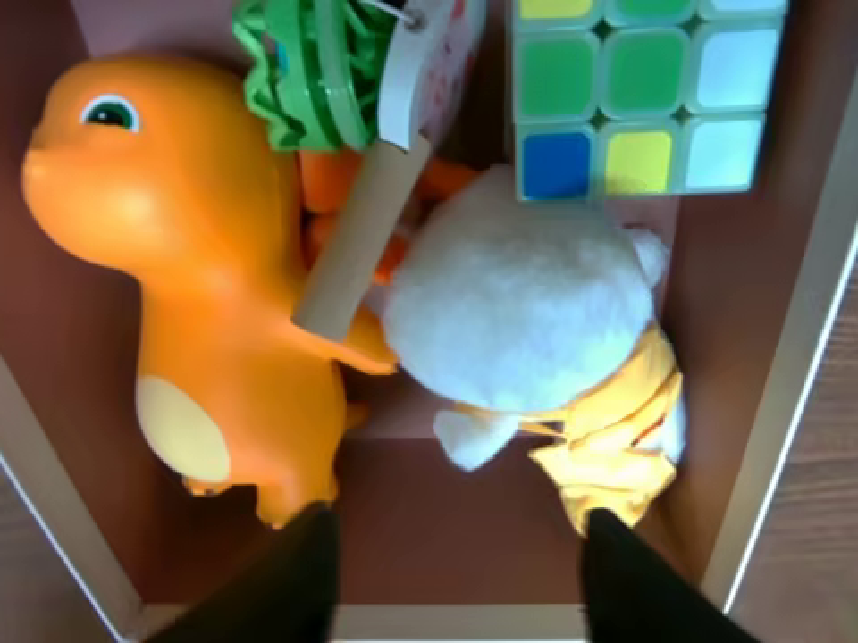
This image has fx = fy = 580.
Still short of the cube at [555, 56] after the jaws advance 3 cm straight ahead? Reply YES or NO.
YES
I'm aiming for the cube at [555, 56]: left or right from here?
right
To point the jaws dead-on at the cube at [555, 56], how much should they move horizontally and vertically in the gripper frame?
right: 2.1 cm / up: 6.9 cm
